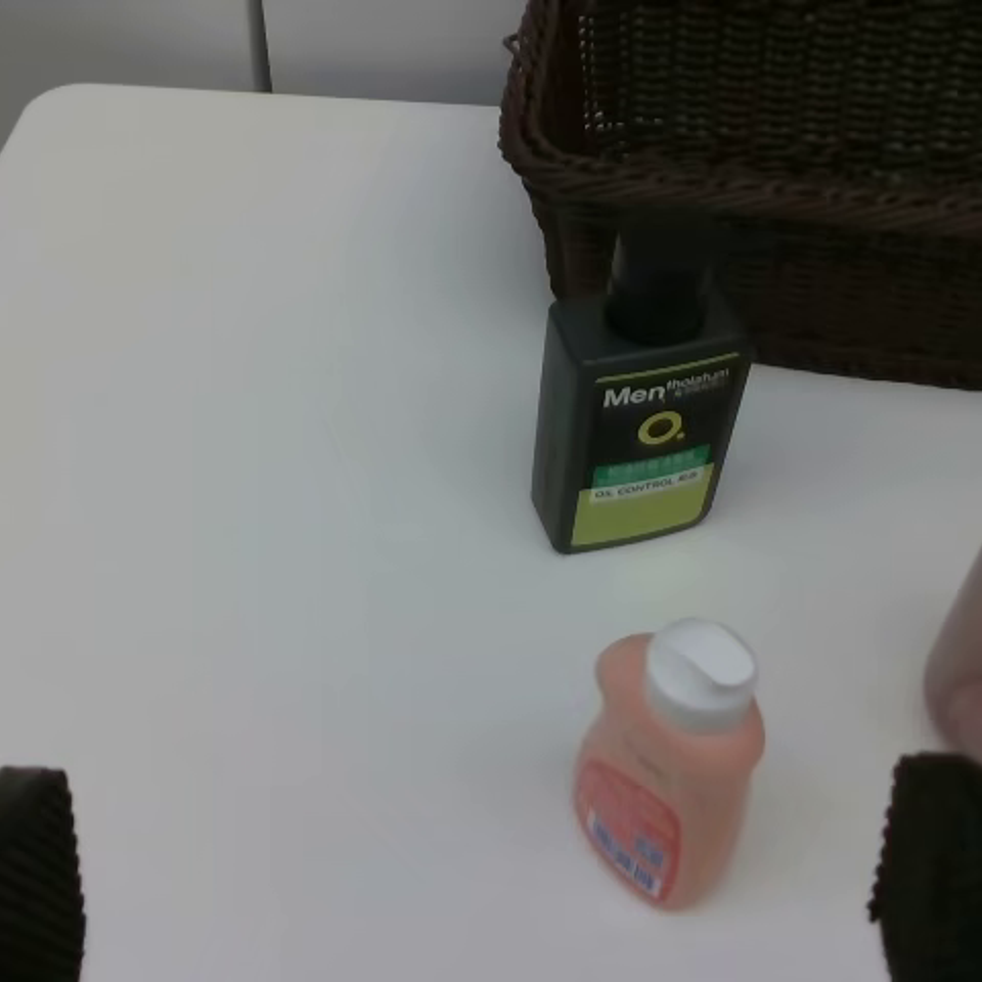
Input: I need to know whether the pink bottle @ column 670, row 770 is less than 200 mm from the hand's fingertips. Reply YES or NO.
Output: NO
